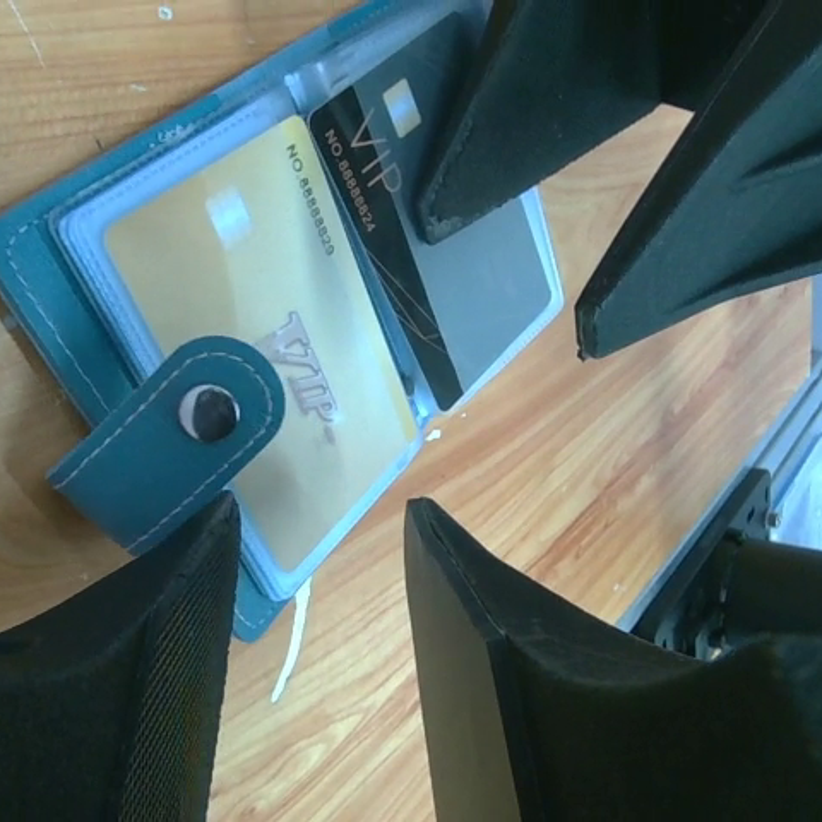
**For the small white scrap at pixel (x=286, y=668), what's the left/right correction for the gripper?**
0.8 cm left

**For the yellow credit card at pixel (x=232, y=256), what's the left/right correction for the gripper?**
1.8 cm left

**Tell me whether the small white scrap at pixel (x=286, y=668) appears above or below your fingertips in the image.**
below

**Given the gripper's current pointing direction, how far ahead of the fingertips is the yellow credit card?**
3.6 cm

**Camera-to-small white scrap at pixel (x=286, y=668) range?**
18.4 cm

